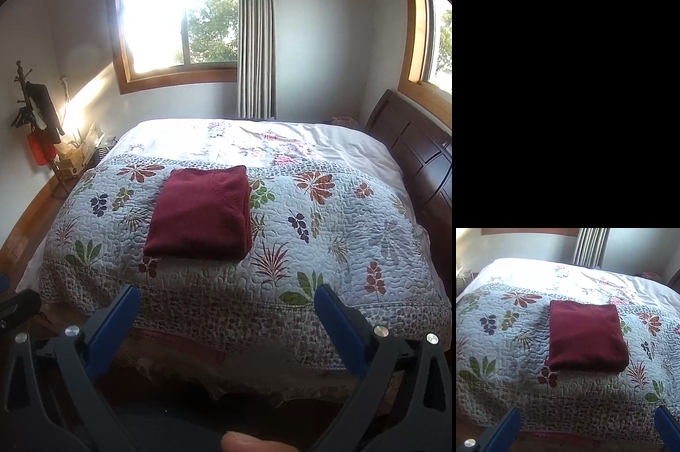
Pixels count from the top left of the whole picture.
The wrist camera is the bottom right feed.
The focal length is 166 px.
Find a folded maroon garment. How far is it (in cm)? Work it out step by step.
Position in the image: (587, 337)
Opposite edges: (549, 335), (623, 337)
Size in the image = sqrt((623 - 549)**2 + (337 - 335)**2) = 74 px
Real size ~ 22.3 cm
Distance from the camera = focal length * real size / size in the image = 166 * 22.3 / 74 = 50.0 cm
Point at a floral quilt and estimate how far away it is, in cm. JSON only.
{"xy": [502, 349], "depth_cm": 47.9}
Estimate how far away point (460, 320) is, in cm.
45.4
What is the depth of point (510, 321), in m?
0.54
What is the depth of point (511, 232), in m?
1.52
